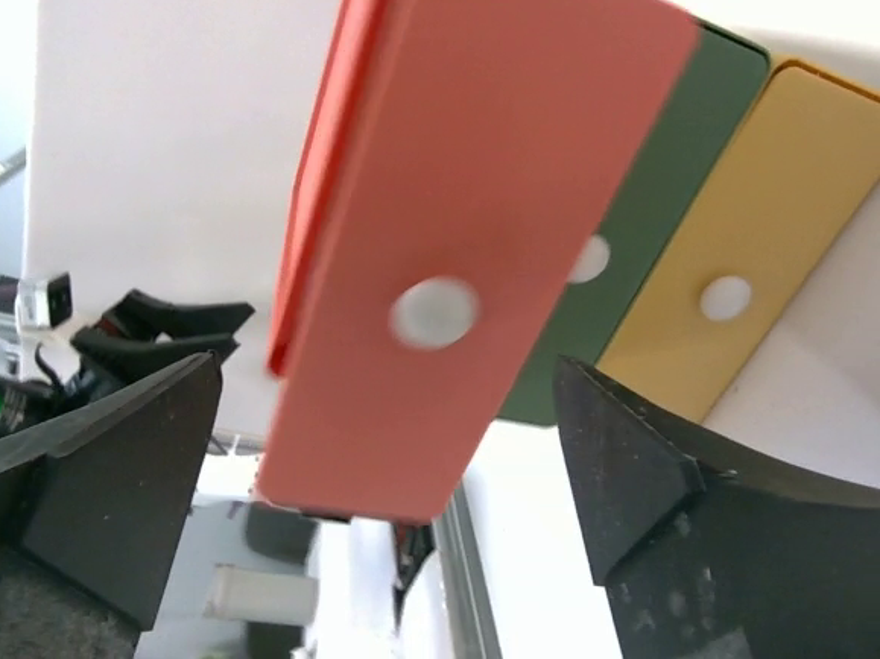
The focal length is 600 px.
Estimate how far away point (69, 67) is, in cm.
69.9
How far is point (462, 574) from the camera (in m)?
0.54
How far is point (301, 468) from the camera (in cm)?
20.2
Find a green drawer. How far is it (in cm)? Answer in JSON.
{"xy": [725, 73], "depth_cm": 21.5}
